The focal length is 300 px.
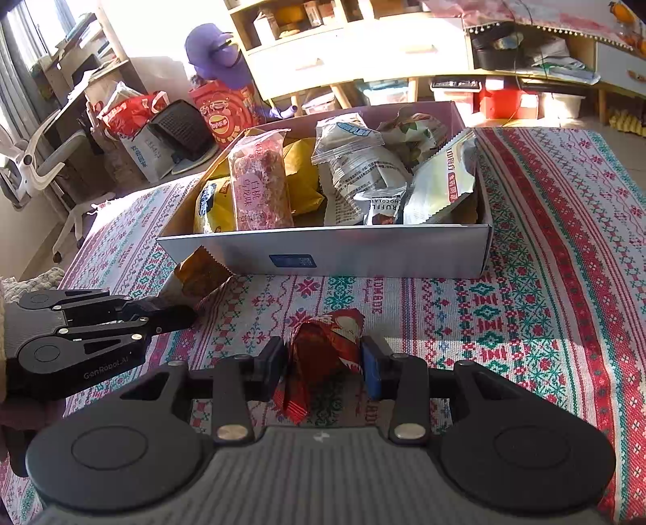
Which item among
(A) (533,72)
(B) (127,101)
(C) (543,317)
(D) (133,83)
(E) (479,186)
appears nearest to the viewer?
(C) (543,317)

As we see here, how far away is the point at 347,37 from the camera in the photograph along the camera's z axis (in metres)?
0.747

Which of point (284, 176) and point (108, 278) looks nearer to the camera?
point (284, 176)

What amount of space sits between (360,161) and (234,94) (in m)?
1.139

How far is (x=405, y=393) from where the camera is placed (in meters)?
0.072

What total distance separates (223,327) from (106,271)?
23.3 cm

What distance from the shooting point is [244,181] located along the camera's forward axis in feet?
0.662

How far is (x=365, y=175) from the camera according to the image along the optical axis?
0.199 meters

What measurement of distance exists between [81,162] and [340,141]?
1.806 m

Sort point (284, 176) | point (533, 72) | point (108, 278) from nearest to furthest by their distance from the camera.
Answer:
point (284, 176)
point (108, 278)
point (533, 72)

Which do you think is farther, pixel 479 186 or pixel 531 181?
pixel 531 181

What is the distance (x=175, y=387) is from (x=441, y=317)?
5.56 inches

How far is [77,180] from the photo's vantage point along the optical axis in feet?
4.234

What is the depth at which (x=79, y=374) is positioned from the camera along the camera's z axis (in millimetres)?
113

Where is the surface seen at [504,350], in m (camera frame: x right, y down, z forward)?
(0.100, 0.041, 0.138)

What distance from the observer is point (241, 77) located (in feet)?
3.227

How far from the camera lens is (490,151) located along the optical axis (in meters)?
0.246

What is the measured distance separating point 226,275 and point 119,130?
4.780 ft

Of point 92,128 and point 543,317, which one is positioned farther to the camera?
point 92,128

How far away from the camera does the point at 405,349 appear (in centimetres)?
15.7

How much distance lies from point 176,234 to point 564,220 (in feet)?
1.064

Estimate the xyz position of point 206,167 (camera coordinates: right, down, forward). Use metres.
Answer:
(-0.499, -0.472, 1.201)

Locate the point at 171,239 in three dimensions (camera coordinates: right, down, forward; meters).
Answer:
(-0.118, -0.028, 0.217)
